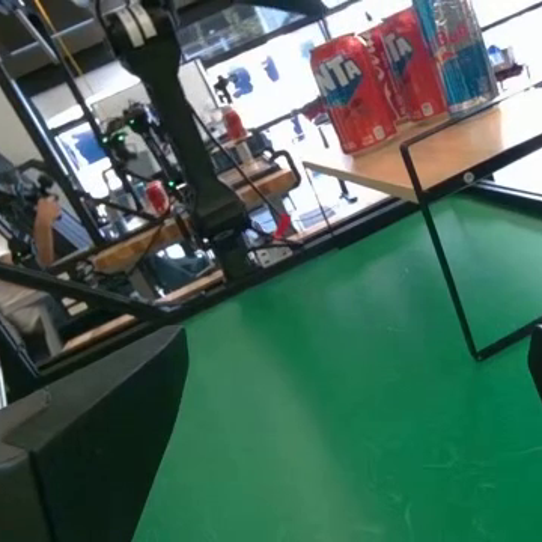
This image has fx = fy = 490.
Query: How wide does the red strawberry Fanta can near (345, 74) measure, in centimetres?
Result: 6.2 centimetres
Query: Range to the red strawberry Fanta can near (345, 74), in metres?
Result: 0.516 metres
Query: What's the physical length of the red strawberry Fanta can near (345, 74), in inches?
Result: 4.6 inches
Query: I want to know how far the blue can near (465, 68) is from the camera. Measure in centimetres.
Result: 46.8 centimetres
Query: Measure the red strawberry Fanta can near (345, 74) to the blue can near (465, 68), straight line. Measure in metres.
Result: 0.125 metres
